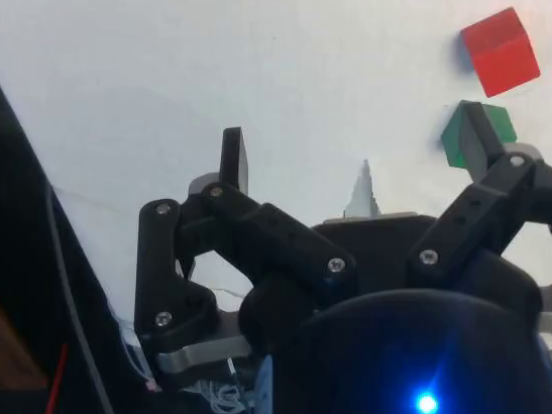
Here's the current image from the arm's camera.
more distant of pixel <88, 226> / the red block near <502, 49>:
pixel <88, 226>
